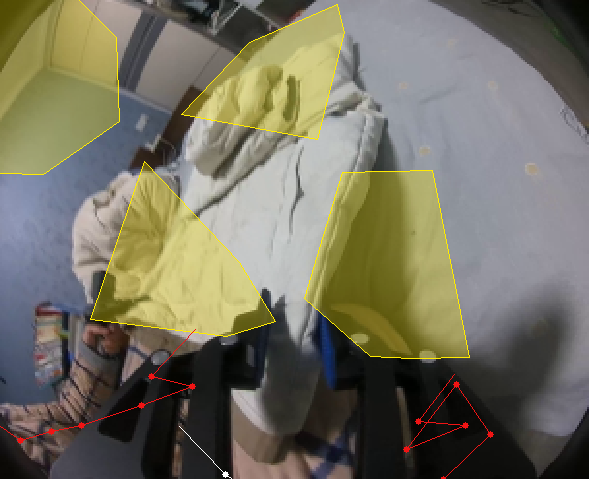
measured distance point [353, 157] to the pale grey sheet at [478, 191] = 117 millimetres
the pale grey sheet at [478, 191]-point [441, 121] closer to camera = the pale grey sheet at [478, 191]
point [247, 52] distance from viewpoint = 1393 millimetres
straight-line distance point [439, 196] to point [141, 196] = 1091 millimetres
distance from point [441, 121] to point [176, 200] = 1094 millimetres
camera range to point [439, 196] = 174 millimetres
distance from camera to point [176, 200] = 996 millimetres
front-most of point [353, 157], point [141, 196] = point [353, 157]
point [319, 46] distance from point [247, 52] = 1656 millimetres
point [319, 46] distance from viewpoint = 318 millimetres
